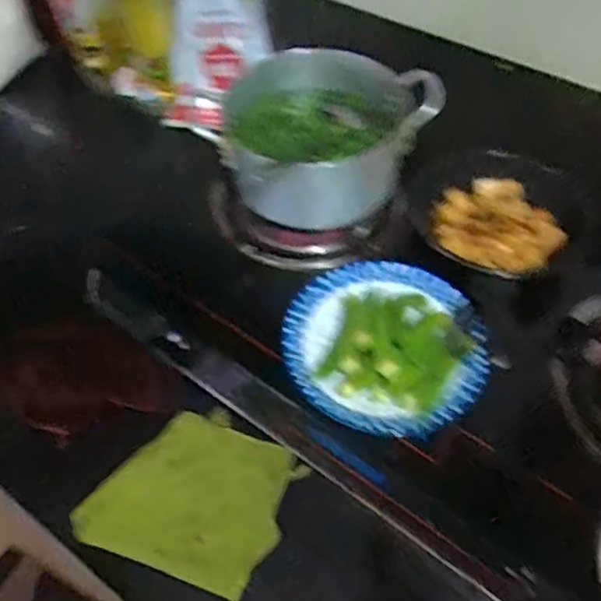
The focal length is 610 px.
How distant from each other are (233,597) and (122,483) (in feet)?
0.464

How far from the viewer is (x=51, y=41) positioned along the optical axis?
1022 millimetres

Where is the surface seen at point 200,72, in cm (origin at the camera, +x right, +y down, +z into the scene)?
(-14.4, -33.0, 88.2)

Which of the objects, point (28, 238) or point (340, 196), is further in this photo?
point (28, 238)

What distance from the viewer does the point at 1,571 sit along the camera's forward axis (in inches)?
52.66

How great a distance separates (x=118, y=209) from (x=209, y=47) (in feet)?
0.872

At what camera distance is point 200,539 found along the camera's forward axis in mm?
535

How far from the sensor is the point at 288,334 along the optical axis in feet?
1.802

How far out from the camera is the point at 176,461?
0.572 m

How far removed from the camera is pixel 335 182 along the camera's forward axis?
1.768 ft

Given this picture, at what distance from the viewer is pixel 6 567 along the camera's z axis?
4.405ft

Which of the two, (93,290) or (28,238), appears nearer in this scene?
(93,290)

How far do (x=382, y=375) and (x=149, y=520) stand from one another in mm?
245

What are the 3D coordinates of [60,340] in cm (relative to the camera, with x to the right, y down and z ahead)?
(-26.5, 4.4, 67.5)

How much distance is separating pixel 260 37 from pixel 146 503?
2.002 feet

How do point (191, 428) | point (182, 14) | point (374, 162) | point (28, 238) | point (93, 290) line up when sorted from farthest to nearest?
point (28, 238) > point (182, 14) > point (93, 290) > point (191, 428) > point (374, 162)

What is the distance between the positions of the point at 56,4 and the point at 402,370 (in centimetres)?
82.9

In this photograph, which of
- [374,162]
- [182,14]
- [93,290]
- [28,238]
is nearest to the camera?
[374,162]

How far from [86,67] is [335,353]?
759 mm

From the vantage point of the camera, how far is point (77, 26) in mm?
953

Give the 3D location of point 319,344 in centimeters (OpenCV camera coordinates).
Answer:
(1.7, 3.9, 54.2)

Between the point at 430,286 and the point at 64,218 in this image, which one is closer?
the point at 430,286

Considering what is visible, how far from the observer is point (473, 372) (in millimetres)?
525
